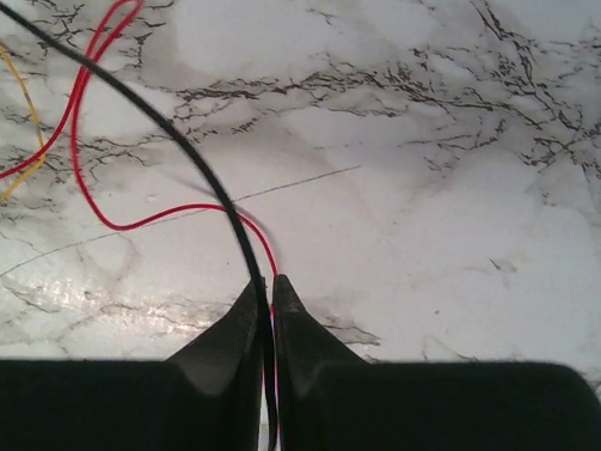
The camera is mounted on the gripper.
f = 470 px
Prompt: Camera distance of the point at (x=67, y=340)? Roughly is fine. Answer in a sentence.
Response: The z-distance from the camera to the point at (x=67, y=340) is 23 cm.

Prompt: Is it the point at (x=200, y=346) or the point at (x=40, y=90) that's farther from the camera? Answer in a sentence.
Response: Checking the point at (x=200, y=346) against the point at (x=40, y=90), the farther from the camera turns out to be the point at (x=40, y=90).

Prompt: Estimate depth: the point at (x=515, y=74). Roughly is fine. Answer in a sentence.
Response: The depth of the point at (x=515, y=74) is 20 cm.

Prompt: Find the depth of the point at (x=423, y=171). Roughly is fine. Answer in a sentence.
Response: Judging by eye, the point at (x=423, y=171) is 21 cm from the camera.

Prompt: How far is it from the point at (x=442, y=52) over to the point at (x=200, y=346)? Roughly is fine. Answer in a sentence.
Response: The estimated distance from the point at (x=200, y=346) to the point at (x=442, y=52) is 16 cm.

Prompt: In this picture, how far from the camera is the point at (x=372, y=231)? Roughly is fine. Answer in a sentence.
Response: The point at (x=372, y=231) appears at a camera distance of 22 cm.

Prompt: Depth estimate for the point at (x=442, y=52), please. Roughly is fine. Answer in a sentence.
Response: The point at (x=442, y=52) lies at roughly 20 cm from the camera.

